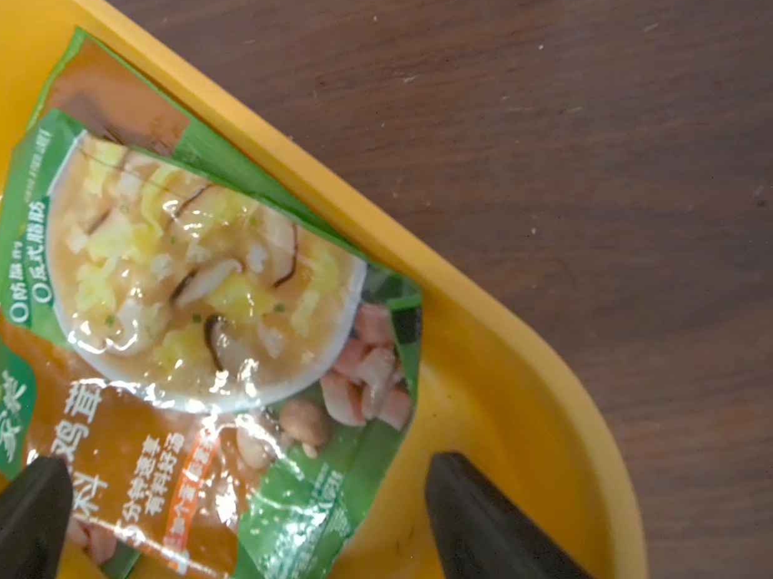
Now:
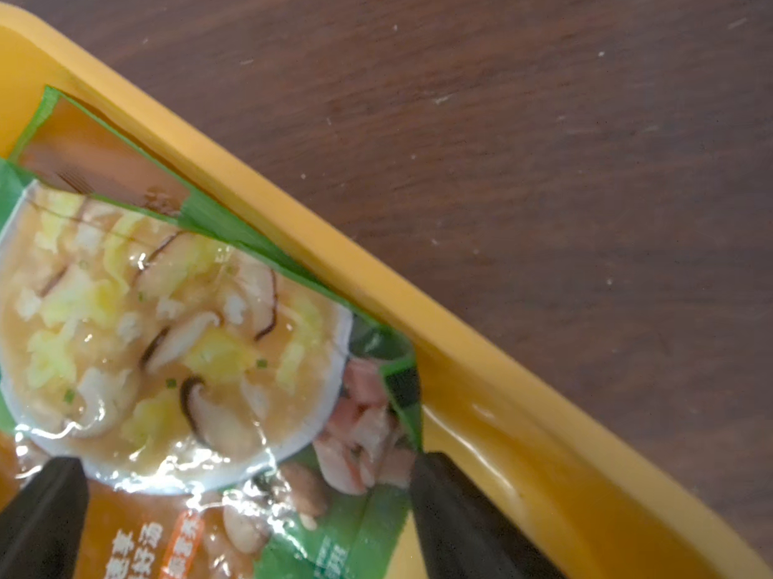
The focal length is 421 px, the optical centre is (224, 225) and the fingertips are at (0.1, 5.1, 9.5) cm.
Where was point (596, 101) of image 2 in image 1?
[534, 85]
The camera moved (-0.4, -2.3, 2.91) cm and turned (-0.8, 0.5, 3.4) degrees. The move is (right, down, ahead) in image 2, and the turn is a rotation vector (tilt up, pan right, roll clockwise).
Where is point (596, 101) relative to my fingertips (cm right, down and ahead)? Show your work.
Same point in image 1: (534, 85)
Lens distortion: small
Without the rotation = (534, 85) rotated by (0.8, -0.5, -3.4) degrees = (521, 61)
Disparity in x = 521 − 596 = -75 px
Pixels from centre = 521 − 224 = 297 px
Depth = (focal length × move right − pixels from centre × move ahead) ÷ disparity = (421 × (-0.4) − 297 × 2.91) ÷ (-75) = (-168.4 − 864.27) ÷ (-75) = -1032.67 ÷ (-75) = 13.8 cm
Right of the camera ≈ 12.3 cm
Down from the camera ≈ -3.8 cm
From the fingertips = (right, down, depth) − fingertips = (12.3, -3.8, 13.8) − (0.1, 5.1, 9.5) = (12.2, -8.9, 4.3) cm
Would the fingertips close on that exact spot? no
